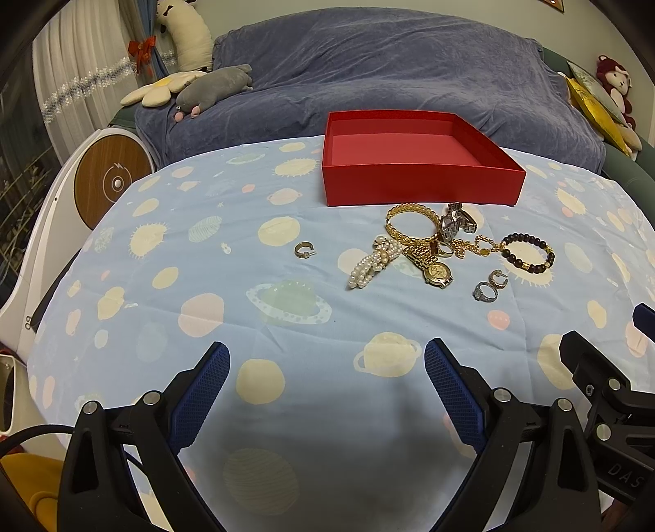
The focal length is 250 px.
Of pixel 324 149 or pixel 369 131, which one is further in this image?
pixel 369 131

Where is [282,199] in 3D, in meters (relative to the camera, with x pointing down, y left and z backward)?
(-0.090, 0.057, -0.293)

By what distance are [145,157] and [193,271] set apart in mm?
1091

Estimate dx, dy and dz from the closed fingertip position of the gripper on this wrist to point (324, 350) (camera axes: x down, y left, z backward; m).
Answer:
(0.016, 0.003, -0.036)

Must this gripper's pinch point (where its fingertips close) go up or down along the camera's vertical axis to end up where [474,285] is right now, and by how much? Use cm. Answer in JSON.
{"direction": "up", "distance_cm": 2.6}

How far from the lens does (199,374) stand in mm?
82

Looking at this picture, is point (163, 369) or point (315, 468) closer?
point (315, 468)

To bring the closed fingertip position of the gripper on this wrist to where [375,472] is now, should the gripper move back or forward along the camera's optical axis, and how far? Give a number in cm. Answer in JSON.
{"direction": "back", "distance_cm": 2.0}

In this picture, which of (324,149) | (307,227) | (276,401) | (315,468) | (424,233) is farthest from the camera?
(324,149)

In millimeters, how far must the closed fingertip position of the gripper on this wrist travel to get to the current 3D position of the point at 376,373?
47

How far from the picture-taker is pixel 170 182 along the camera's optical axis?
1.226 feet

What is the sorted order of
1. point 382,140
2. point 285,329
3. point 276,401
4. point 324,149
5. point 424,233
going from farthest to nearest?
point 382,140 → point 324,149 → point 424,233 → point 285,329 → point 276,401

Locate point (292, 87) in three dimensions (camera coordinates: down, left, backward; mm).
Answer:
(-844, 166, -908)

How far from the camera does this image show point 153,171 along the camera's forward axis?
3.056 ft

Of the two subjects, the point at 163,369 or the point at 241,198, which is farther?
the point at 241,198

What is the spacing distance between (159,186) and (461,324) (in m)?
0.496

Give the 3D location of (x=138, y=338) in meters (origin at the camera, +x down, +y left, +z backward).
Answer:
(0.059, 0.180, -0.183)

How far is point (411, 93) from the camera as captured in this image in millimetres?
704

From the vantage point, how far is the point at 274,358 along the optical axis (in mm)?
166

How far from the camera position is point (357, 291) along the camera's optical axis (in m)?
0.196

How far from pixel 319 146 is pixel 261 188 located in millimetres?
150

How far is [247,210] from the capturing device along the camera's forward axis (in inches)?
11.38

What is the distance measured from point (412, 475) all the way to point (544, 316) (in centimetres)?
16.2

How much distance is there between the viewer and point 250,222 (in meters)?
0.273

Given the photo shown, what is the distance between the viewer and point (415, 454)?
0.113 metres

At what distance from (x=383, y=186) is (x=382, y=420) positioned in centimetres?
21.4

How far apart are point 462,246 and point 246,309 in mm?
201
